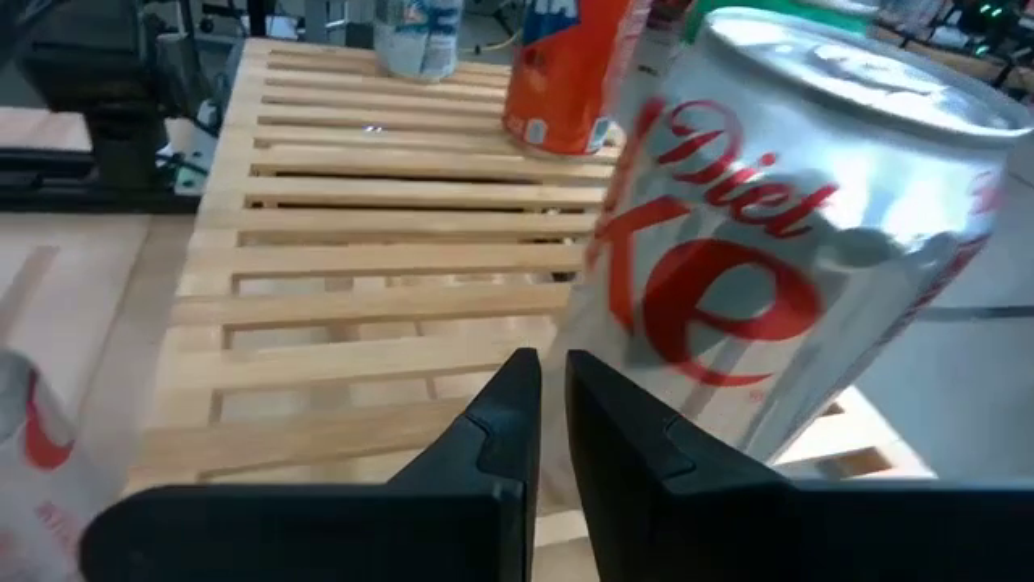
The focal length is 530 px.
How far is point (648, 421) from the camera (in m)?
0.07
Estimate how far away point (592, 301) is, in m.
0.11
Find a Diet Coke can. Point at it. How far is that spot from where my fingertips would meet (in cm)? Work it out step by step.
Where the fingertips would meet: pixel (566, 377), depth: about 10.9 cm
Diet Coke can: pixel (795, 219), depth: about 8.1 cm
Forward = object depth - fingertip depth = 8.1 - 10.9 = -2.8 cm
Right of the fingertips: about 3.3 cm
Down from the fingertips: about -2.9 cm
Total distance = sqrt(forward^2 + right^2 + down^2) = sqrt((-2.8)^2 + 3.3^2 + (-2.9)^2) = 5.2 cm
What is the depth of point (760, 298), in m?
0.09
